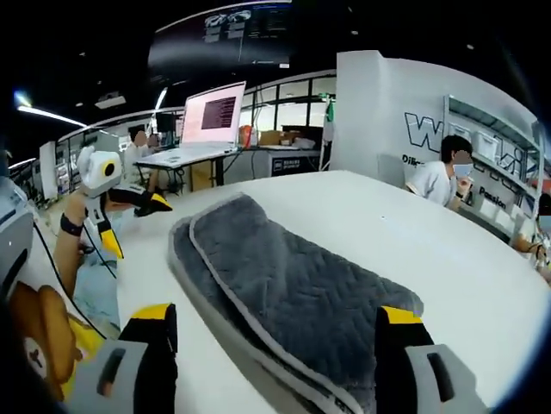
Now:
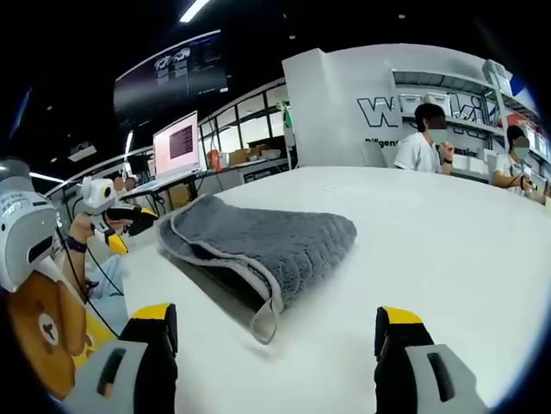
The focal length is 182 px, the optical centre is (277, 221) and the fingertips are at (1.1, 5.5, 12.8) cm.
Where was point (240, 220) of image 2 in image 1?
[291, 256]
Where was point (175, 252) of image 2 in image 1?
[192, 284]
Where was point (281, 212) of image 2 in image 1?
[347, 263]
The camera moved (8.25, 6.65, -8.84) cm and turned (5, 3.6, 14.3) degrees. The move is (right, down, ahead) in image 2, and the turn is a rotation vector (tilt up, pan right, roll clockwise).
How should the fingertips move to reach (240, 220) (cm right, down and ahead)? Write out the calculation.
Same point in image 1: (291, 256)
Lens distortion: small
Corrected for the turn = (291, 256) rotated by (-5, -3.6, -14.3) degrees = (290, 269)
Parallax in x = 290 − 240 = 50 px
Pixels from centre = 290 − 277 = 13 px
Depth = (focal length × move right − pixels from centre × move ahead) / parallax = (182 × 8.25 − 13 × (-8.84)) / 50 = (1501.5 − (-114.92)) / 50 = 1616.42 / 50 = 32.3 cm
Right of the camera = (x − centre x) × depth / focal length = (240 − 277) × 32.3 / 182 = -6.6 cm
Down from the camera = (y − centre y) × depth / focal length = (220 − 221) × 32.3 / 182 = -0.2 cm
Offset = (right, down, depth) − fingertips = (-6.6, -0.2, 32.3) − (1.1, 5.5, 12.8) = (-7.7, -5.7, 19.5) cm
Would the fingertips close on that exact spot? no
